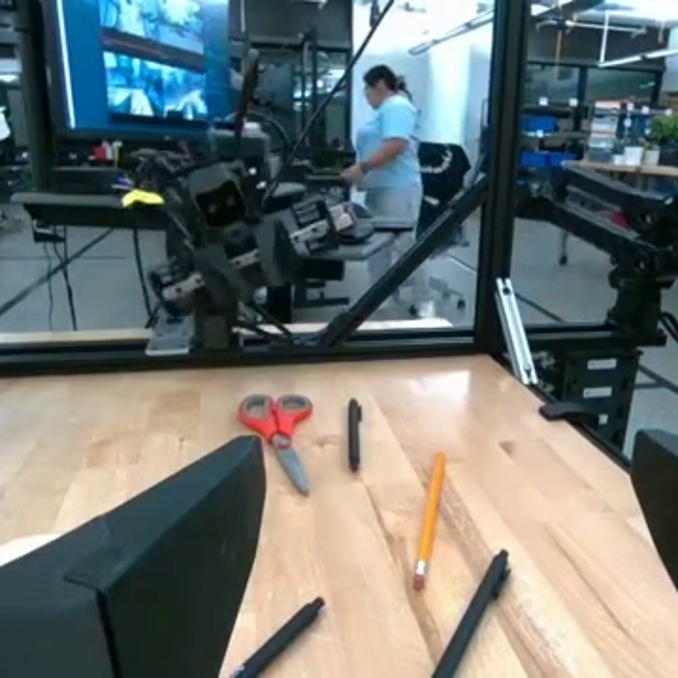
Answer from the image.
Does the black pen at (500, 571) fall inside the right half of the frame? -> Yes
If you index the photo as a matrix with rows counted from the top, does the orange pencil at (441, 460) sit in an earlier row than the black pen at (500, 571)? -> Yes
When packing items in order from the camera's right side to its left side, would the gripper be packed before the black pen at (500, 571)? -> No
